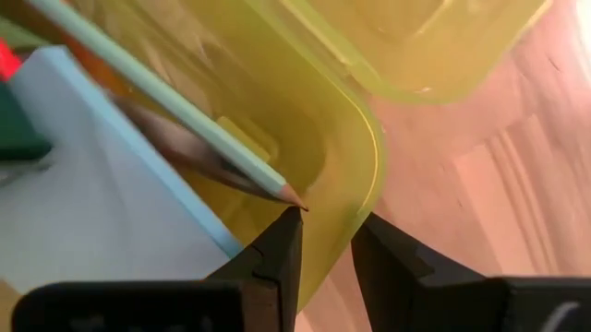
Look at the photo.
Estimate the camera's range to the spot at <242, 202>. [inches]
Maybe 4.7 in.

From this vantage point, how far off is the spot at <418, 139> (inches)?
It's about 5.0 in away.

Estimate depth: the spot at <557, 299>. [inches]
Roughly 1.4 in.

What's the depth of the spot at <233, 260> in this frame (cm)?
Approximately 6.6 cm.

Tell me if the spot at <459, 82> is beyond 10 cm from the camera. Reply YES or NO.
YES.

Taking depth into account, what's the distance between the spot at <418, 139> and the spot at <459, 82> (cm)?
Looks like 2.9 cm.

